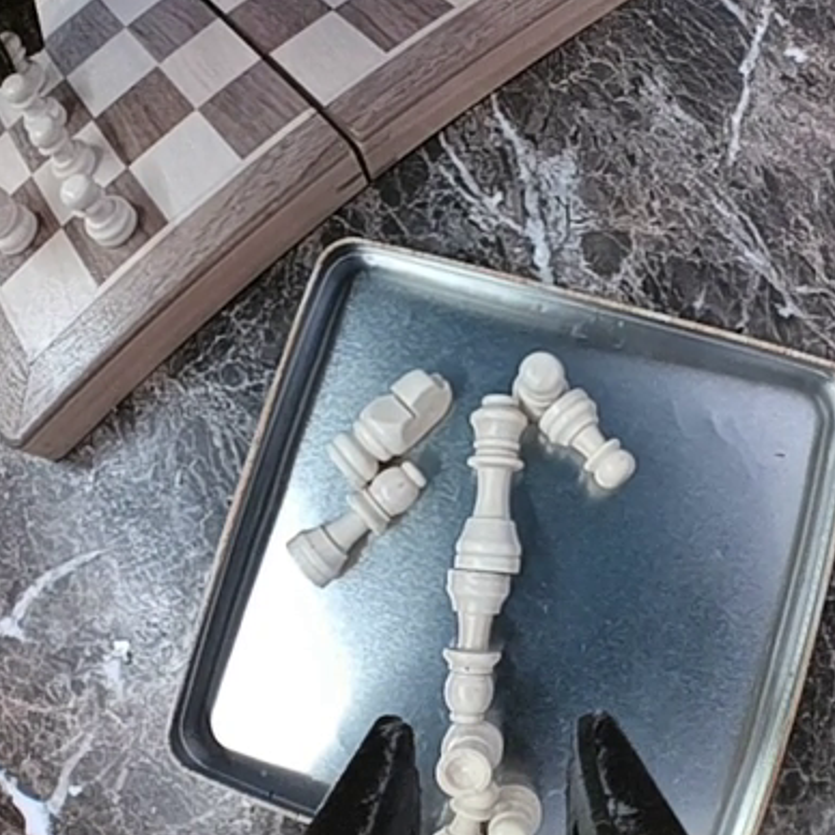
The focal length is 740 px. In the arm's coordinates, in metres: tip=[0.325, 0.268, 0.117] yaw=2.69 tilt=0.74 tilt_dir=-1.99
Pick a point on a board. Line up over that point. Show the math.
Board: pixel (255, 54)
Going straight down, the gripper lands at: (504, 670)
Error right in the picture ≈ -0.083 m
Error up in the picture ≈ 0.192 m
Picture right, in the arm's axes = (cos(yaw), sin(yaw)) = (cos(2.69), sin(2.69)) = (-0.900, 0.436)
Picture up, in the arm's axes = (-sin(yaw), cos(yaw)) = (-0.436, -0.900)
Move = error right * picture right + error up * picture up = -0.083 * (-0.900, 0.436) + 0.192 * (-0.436, -0.900) = (-0.009, -0.209) m
Goal = tip + move = (0.325, 0.268) + (-0.009, -0.209) = (0.316, 0.059) m
Distance to move = sqrt((-0.009)^2 + (-0.209)^2) = 0.209 m
Lined up already (within 0.02 m)? 0.209 >= 0.02, so no
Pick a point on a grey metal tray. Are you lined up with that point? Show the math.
Grey metal tray: pixel (666, 603)
Going straight down, the gripper lands at: (504, 670)
Error right in the picture ≈ 0.046 m
Error up in the picture ≈ 0.018 m
Picture right, in the arm's axes = (cos(yaw), sin(yaw)) = (cos(2.69), sin(2.69)) = (-0.900, 0.436)
Picture up, in the arm's axes = (-sin(yaw), cos(yaw)) = (-0.436, -0.900)
Move = error right * picture right + error up * picture up = 0.046 * (-0.900, 0.436) + 0.018 * (-0.436, -0.900) = (-0.049, 0.004) m
Goal = tip + move = (0.325, 0.268) + (-0.049, 0.004) = (0.276, 0.272) m
Distance to move = sqrt((-0.049)^2 + 0.004^2) = 0.049 m
Lined up (within 0.02 m)? 0.049 >= 0.02, so no
